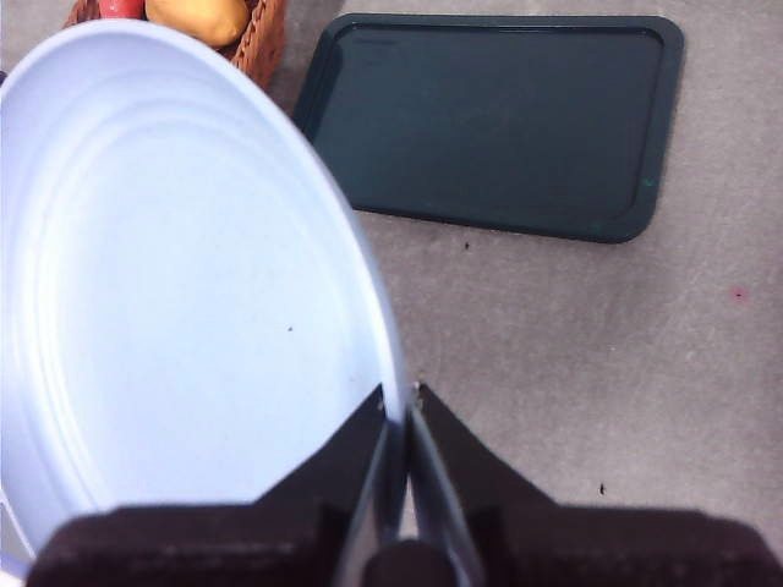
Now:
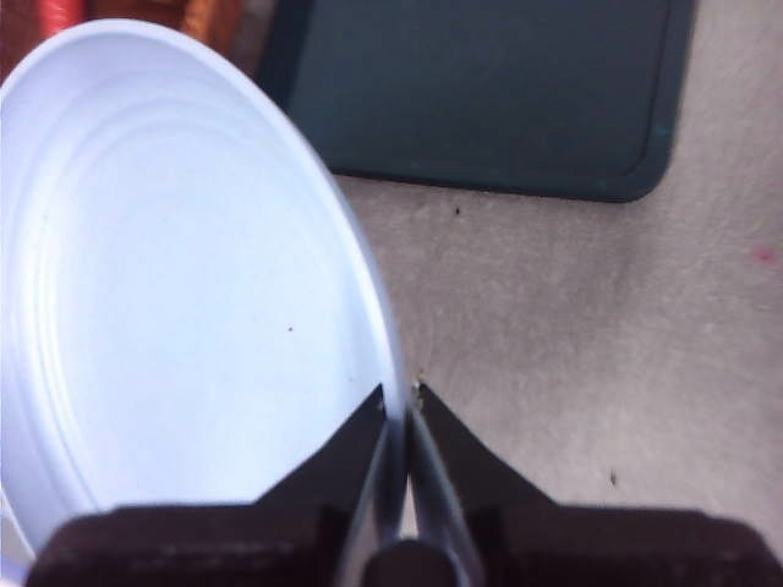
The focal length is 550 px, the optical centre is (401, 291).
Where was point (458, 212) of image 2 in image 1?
[467, 246]
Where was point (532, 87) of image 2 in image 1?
[536, 141]
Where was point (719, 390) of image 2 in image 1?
[699, 411]
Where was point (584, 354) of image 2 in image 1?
[577, 375]
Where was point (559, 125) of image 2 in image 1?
[559, 174]
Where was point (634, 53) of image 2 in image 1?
[625, 116]
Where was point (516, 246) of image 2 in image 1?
[519, 278]
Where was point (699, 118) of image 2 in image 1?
[681, 173]
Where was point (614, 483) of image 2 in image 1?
[603, 493]
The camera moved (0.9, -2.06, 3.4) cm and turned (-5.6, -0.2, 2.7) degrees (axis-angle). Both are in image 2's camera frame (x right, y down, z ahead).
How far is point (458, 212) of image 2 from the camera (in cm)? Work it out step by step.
Same point in image 1: (467, 246)
Lens distortion: small
With the camera's turn undone = (467, 246) rotated by (5.6, 0.2, -2.7) degrees = (466, 188)
Shift in y = 188 - 212 = -24 px
Pixels from centre = 188 - 291 = -103 px
Depth = (focal length * move down - pixels from centre * move ahead) / shift = (550 * (-2.06) - (-103) * 3.4) / (-24) = (-1133 - (-350.2)) / (-24) = -782.8 / (-24) = 32.6 cm
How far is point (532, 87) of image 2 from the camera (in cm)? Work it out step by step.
Same point in image 1: (536, 141)
Lens distortion: small
With the camera's turn undone = (536, 141) rotated by (5.6, 0.2, -2.7) degrees = (534, 75)
Shift in y = 75 - 87 = -12 px
Pixels from centre = 75 - 291 = -216 px
Depth = (focal length * move down - pixels from centre * move ahead) / shift = (550 * (-2.06) - (-216) * 3.4) / (-12) = (-1133 - (-734.4)) / (-12) = -398.6 / (-12) = 33.2 cm
